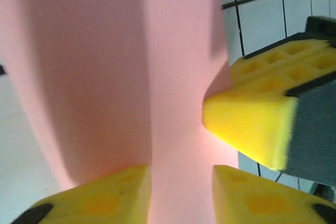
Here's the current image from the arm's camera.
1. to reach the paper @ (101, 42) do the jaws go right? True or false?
False.
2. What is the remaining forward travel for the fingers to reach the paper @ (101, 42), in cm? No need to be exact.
Approximately 3 centimeters.
